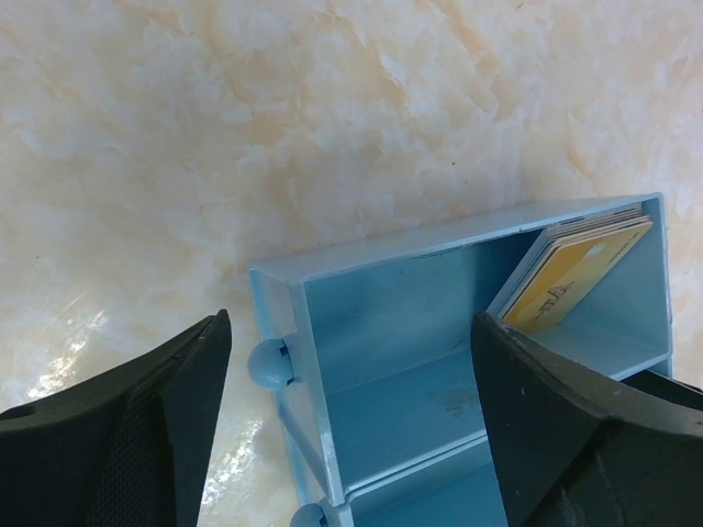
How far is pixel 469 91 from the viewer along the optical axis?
9.41 inches

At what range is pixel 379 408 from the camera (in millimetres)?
202

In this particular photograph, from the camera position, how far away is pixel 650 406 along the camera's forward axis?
0.08 metres

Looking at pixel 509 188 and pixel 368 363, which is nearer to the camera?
pixel 368 363

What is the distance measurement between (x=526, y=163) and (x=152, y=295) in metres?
0.20

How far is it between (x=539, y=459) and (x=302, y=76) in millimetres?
174

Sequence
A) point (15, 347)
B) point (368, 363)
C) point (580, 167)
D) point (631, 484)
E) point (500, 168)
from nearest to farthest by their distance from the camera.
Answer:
1. point (631, 484)
2. point (15, 347)
3. point (368, 363)
4. point (500, 168)
5. point (580, 167)

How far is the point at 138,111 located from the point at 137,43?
0.03 metres

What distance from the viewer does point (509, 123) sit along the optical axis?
0.823 feet

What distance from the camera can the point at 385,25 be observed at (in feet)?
0.71

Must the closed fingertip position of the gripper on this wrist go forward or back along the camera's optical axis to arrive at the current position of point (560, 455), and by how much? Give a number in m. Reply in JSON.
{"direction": "back", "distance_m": 0.064}

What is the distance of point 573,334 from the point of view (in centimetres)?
24.3

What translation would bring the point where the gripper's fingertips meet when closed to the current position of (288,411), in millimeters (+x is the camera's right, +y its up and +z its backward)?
(-26, -42, -48)

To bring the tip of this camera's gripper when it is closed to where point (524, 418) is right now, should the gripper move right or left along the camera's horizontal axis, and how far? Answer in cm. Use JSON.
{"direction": "right", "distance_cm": 3.9}

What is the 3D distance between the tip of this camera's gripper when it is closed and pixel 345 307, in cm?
7.4

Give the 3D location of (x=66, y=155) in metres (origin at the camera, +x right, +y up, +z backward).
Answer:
(-0.107, 0.040, -0.176)

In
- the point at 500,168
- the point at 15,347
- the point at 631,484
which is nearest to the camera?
the point at 631,484

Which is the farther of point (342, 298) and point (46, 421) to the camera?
point (342, 298)

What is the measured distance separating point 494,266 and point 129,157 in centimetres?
18.2

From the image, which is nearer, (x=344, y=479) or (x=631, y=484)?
(x=631, y=484)

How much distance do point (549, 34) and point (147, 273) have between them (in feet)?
0.78

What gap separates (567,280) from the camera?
0.21 meters

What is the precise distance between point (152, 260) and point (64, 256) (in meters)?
0.03

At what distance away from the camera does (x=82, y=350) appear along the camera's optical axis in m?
0.19

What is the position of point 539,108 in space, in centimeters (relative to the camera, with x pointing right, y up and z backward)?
(10.3, 8.5, -25.8)

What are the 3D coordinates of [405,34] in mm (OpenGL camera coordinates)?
(25, 108, -222)

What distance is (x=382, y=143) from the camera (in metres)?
0.22
